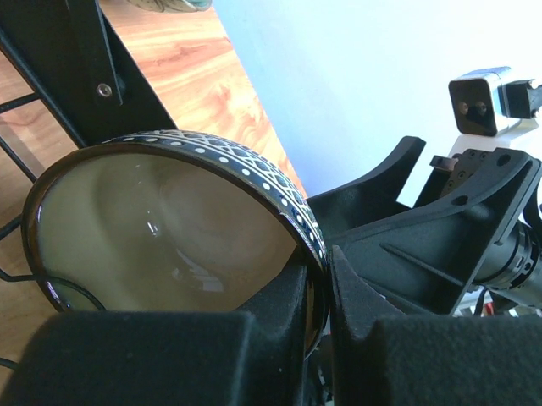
Q1. What lateral offset do the fingertips have to make up to be aligned with the dark patterned bowl seen at 106,188? Tell me briefly.
A1. 7.8 centimetres left.

Q2. In the approach direction, what's the distance between the fingertips and the dark patterned bowl seen at 106,188? Tell me briefly.
A2. That'd be 0.8 centimetres.

